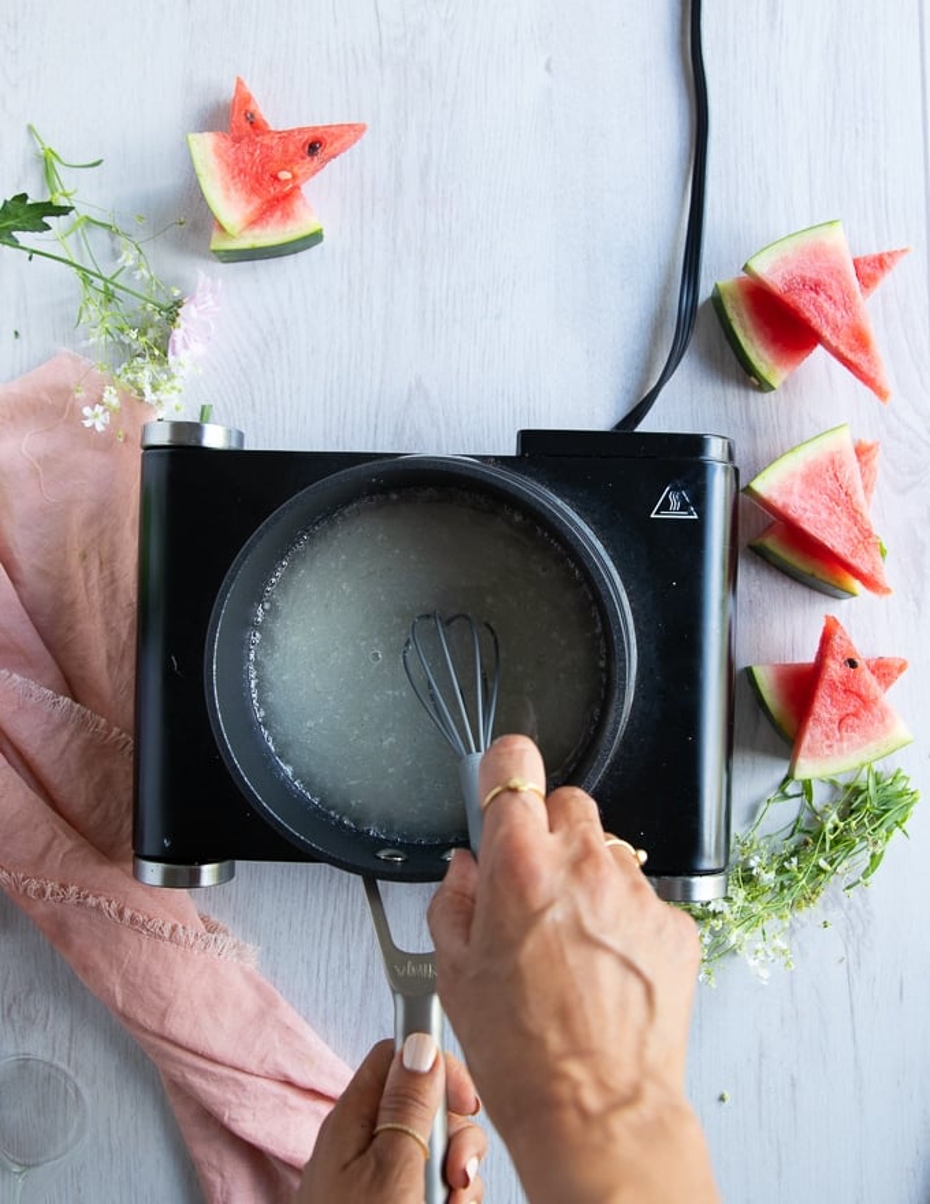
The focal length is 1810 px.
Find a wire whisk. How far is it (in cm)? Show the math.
Position in the image: (457, 692)
Opposite edges: (435, 610), (476, 854)
Span in pixels = sqrt((476 - 435)^2 + (854 - 610)^2) = 247 px
True span: about 10.2 cm
Distance from the camera = focal length * true span / span in pixels = 1810 * 10.2 / 247 = 74.7 cm
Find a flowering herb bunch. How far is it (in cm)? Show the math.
Position in the image: (802, 861)
Opposite edges: (703, 957), (900, 770)
Span in pixels = sqrt((900 - 703)^2 + (957 - 770)^2) = 272 px
True span: about 12.5 cm
Distance from the camera = focal length * true span / span in pixels = 1810 * 12.5 / 272 = 83.2 cm
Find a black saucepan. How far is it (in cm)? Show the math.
Position in the image: (242, 628)
Opposite edges: (238, 784), (566, 509)
Span in pixels = sqrt((566 - 238)^2 + (784 - 509)^2) = 428 px
True span: about 17.5 cm
Distance from the camera = focal length * true span / span in pixels = 1810 * 17.5 / 428 = 74.0 cm
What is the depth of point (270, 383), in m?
0.868
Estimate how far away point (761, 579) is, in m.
0.849
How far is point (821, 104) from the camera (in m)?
0.862
